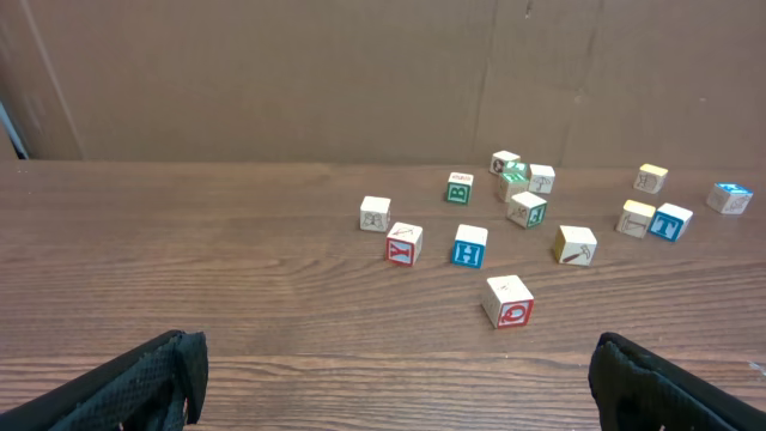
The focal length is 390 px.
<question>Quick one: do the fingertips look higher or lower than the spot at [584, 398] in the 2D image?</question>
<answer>In the 2D image, the fingertips appear higher than the spot at [584, 398].</answer>
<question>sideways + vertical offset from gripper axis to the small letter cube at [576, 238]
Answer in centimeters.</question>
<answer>Move the gripper 19 cm right and 12 cm down.</answer>
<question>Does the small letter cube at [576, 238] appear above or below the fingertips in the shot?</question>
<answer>The small letter cube at [576, 238] appears above the fingertips in the shot.</answer>
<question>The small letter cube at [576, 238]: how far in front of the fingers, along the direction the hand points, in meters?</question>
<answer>Something like 0.27 m.</answer>
